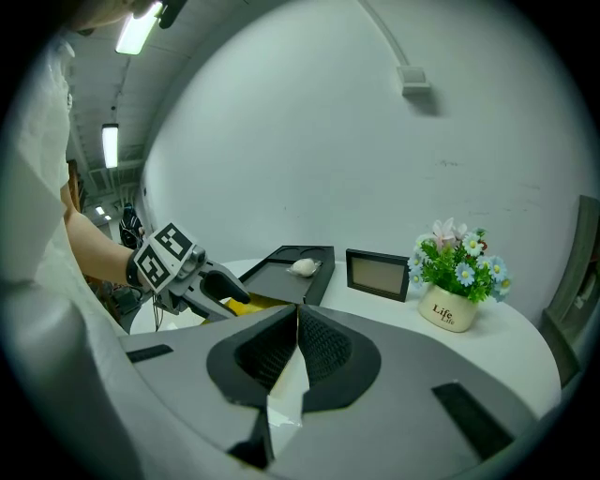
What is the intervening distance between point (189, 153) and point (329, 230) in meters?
1.11

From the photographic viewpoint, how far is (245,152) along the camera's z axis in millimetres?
572

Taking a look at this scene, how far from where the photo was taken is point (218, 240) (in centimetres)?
89.4

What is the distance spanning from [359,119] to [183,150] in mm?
1237

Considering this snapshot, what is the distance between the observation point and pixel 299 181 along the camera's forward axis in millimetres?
510

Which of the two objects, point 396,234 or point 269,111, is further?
point 269,111

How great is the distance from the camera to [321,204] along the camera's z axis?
50.4 centimetres

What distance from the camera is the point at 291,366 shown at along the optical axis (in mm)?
195

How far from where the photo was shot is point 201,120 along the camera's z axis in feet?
2.10

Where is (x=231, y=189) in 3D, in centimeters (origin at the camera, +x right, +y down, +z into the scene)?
(-36.4, -25.4, 68.5)

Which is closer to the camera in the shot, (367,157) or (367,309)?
(367,309)

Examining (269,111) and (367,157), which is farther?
(269,111)

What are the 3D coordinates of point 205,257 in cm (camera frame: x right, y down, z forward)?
(-17.5, 3.6, 23.4)

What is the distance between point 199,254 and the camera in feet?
0.68

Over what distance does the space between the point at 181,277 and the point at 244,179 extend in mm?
572

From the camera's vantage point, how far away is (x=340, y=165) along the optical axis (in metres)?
0.43

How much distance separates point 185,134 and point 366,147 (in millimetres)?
1255
